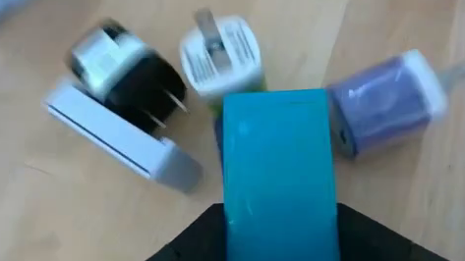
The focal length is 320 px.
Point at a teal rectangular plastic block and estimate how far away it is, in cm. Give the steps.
Pixel: (281, 187)
Opposite edges: (223, 191), (335, 187)
Size in the image = sqrt((335 - 223)**2 + (191 - 187)**2) = 112 px
Physical size ~ 3.5 cm
Distance from the camera = focal length * physical size / size in the image = 320 * 3.5 / 112 = 10.0 cm
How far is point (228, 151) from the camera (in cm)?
10.6
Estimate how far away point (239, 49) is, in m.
0.12
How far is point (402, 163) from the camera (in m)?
0.13
